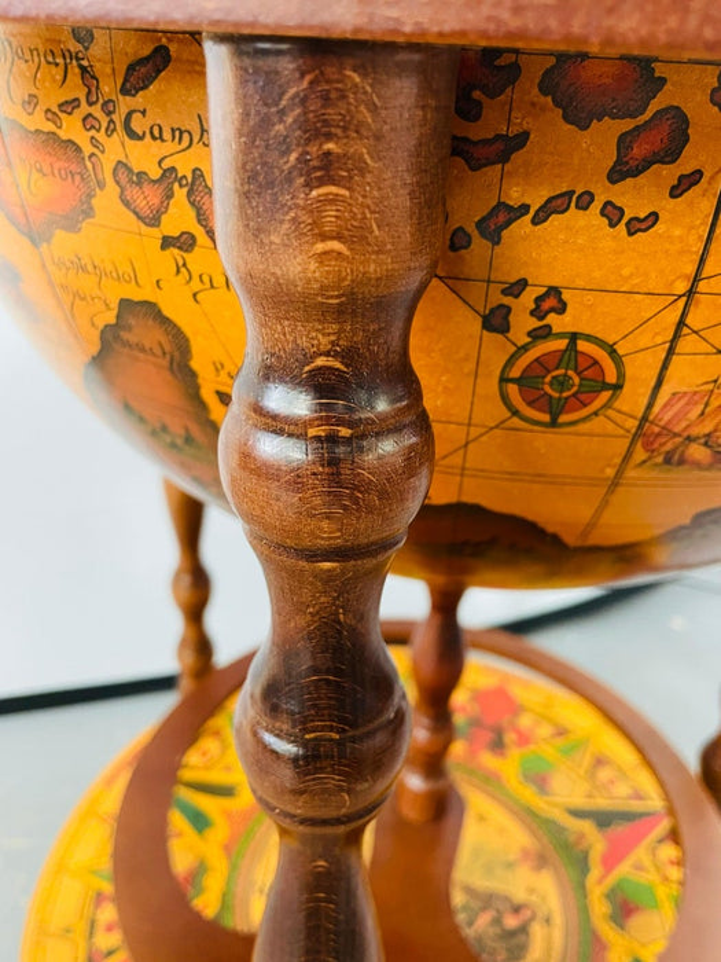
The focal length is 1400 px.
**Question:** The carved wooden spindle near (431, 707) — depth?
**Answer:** Close to 37.0 inches.

